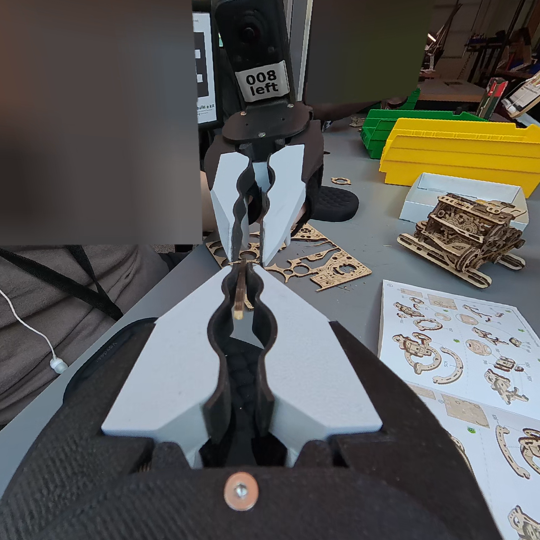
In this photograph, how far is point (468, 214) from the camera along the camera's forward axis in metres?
0.396

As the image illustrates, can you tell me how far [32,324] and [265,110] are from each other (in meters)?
0.302

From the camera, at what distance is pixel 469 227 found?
38.9 centimetres

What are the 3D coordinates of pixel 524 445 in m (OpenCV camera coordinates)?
(0.178, 0.126, 0.212)

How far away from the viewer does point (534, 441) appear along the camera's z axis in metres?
0.216

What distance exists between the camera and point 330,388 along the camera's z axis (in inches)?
2.86

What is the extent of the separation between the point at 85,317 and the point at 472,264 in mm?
463

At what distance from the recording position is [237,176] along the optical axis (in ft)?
0.710

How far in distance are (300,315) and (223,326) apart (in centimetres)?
2.8

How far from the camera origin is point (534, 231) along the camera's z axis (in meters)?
0.518

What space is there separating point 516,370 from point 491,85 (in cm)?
123.0

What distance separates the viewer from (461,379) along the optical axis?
0.258 meters

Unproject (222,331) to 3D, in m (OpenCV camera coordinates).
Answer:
(-0.018, 0.023, 0.104)

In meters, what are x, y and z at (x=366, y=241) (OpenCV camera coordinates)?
(0.148, -0.043, 0.475)

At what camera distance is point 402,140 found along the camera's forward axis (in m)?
0.631

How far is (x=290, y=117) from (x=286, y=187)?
0.078m

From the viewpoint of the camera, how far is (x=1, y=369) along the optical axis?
0.246m
